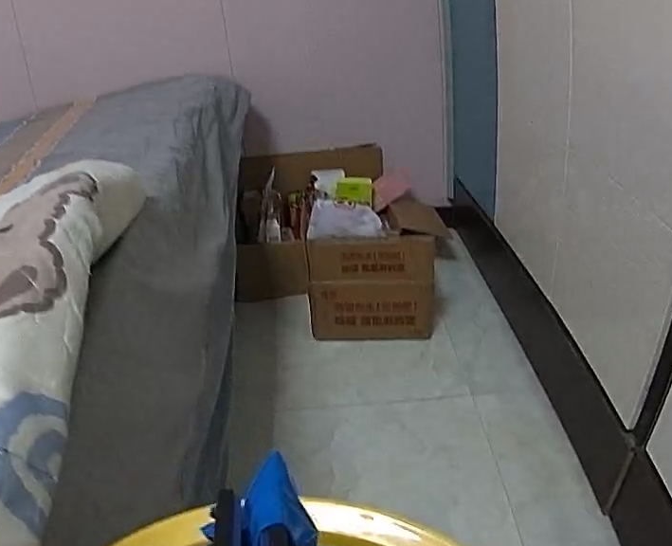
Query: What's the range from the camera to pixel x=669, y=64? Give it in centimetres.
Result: 62.0
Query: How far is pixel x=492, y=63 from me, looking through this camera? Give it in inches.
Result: 49.8
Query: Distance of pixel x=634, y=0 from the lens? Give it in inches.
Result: 25.8
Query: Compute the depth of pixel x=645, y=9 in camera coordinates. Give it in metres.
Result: 0.638
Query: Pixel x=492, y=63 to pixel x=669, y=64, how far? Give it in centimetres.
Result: 68.1
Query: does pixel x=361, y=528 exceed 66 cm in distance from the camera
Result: No.
